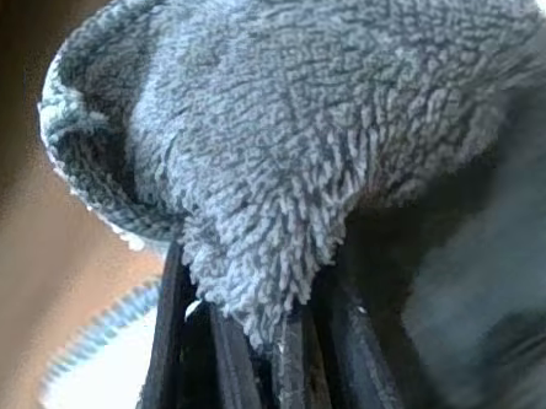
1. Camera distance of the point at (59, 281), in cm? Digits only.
20.9
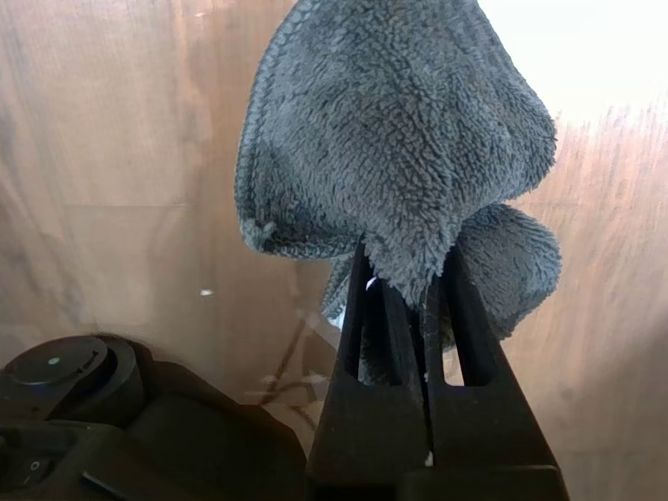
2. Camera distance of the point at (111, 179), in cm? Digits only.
47.5
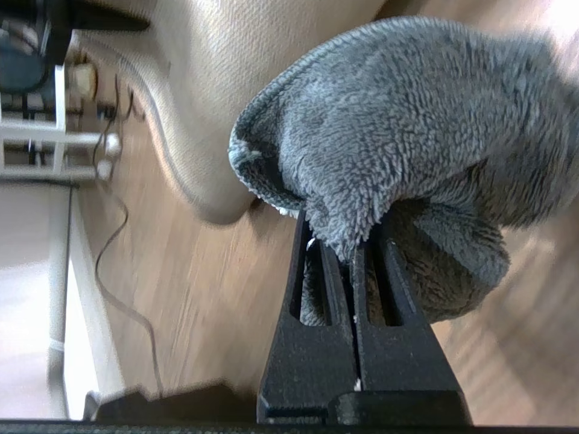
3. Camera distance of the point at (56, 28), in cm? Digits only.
33.3
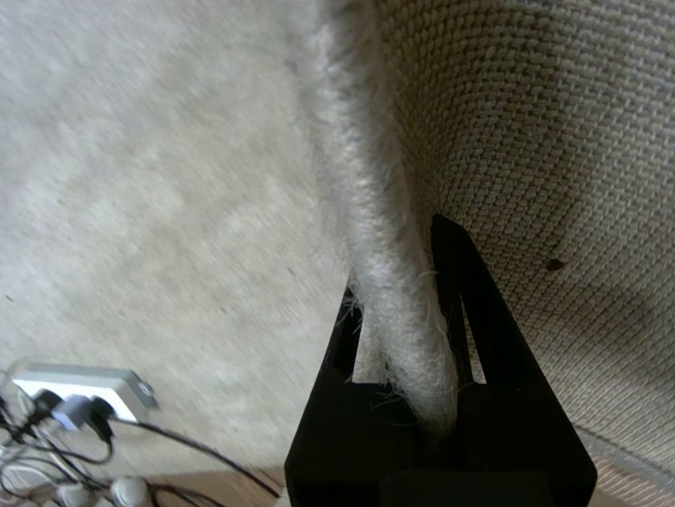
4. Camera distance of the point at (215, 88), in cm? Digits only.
32.0
